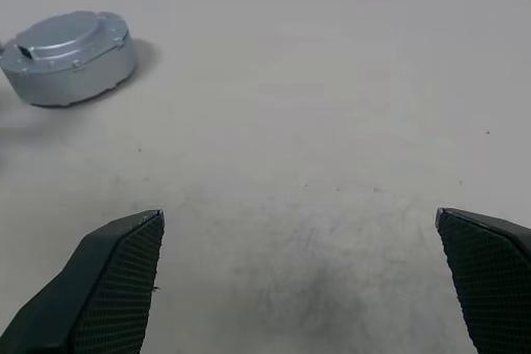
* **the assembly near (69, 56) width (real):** 8 cm
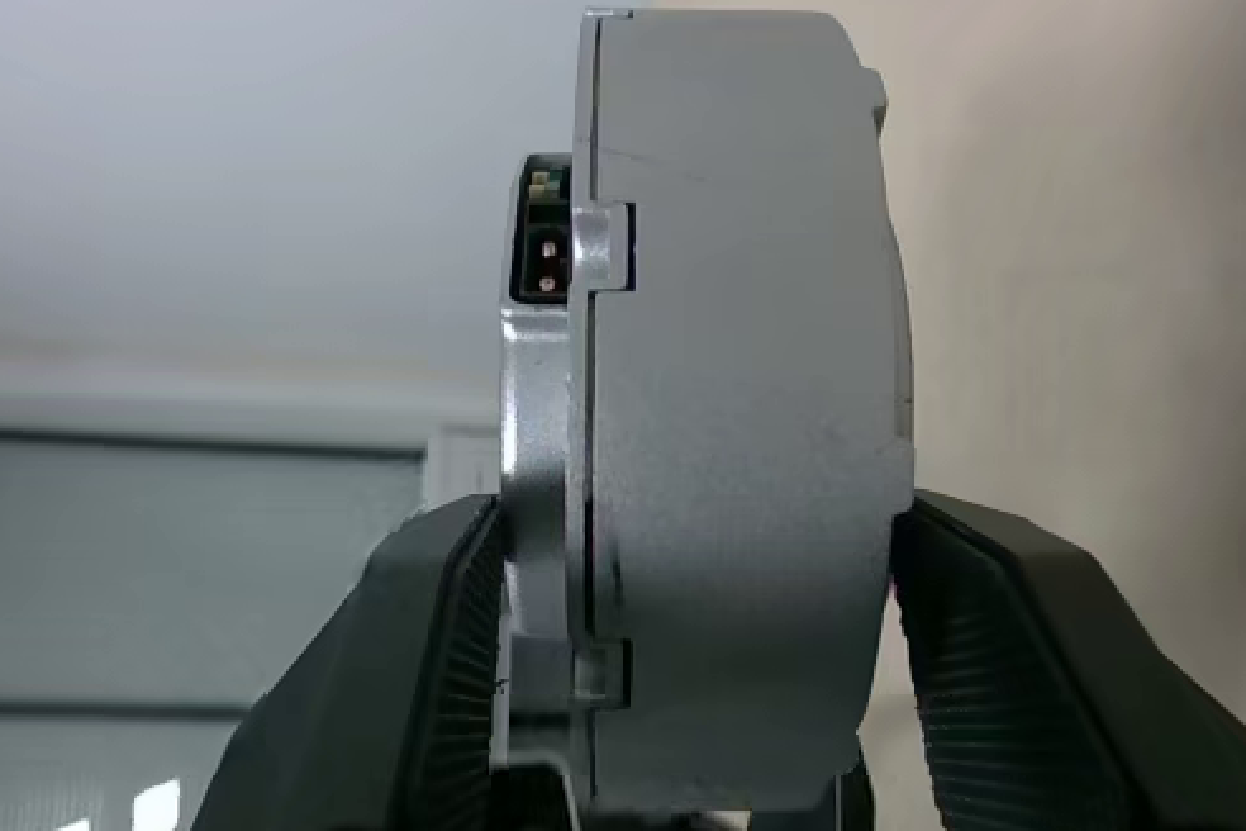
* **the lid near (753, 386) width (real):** 3 cm
